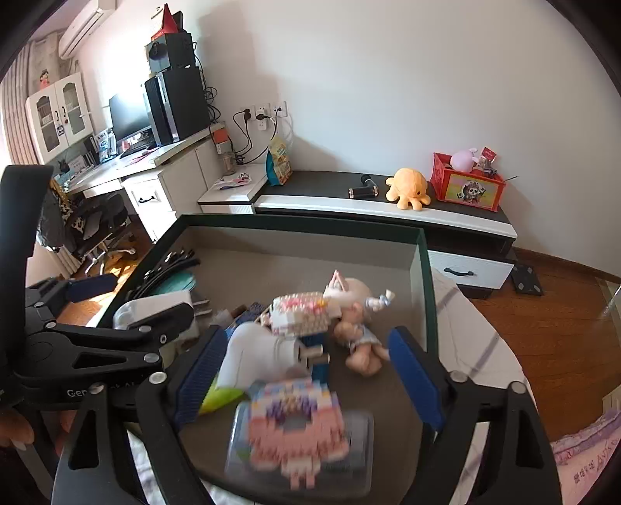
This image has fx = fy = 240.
What is the distance between the camera and the white plug adapter at (260, 357)? No need to be exact. Write can't see it for anything that's not in the picture.
=> 14 cm
Of the point at (200, 192) and the small doll at (360, 345), which has the smaller depth? Write can't see it for anything that's not in the picture.
=> the small doll at (360, 345)
Work out how far the point at (241, 351) is from the camera's viewpoint. No need to be exact.
=> 14 cm
